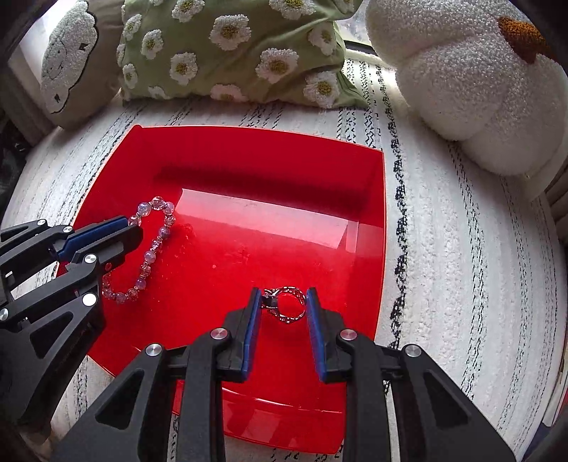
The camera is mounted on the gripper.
What's the camera depth reading for the red tray at 369,199?
[A] 0.15 meters [B] 0.54 meters [C] 0.35 meters [D] 0.22 meters
Answer: [A]
How far away does the surface at 281,303 sit from the point where this was shot?
[A] 0.14 meters [B] 0.43 meters [C] 0.25 meters [D] 0.08 meters
Answer: [A]
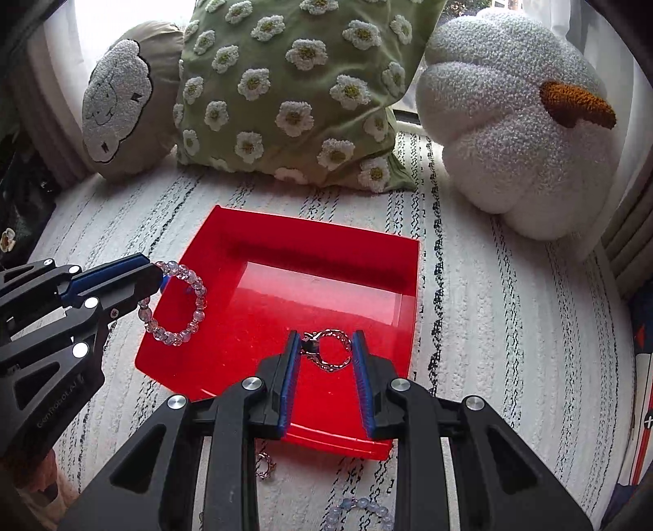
What's the camera depth reading for the green flower cushion at 294,90?
[A] 2.01 meters [B] 0.98 meters [C] 0.24 meters [D] 0.48 meters
Answer: [C]
How far away does the red tray at 326,261 sit from the point where this was shot?
[A] 0.03 meters [B] 0.26 meters [C] 0.06 meters [D] 0.12 meters
Answer: [B]
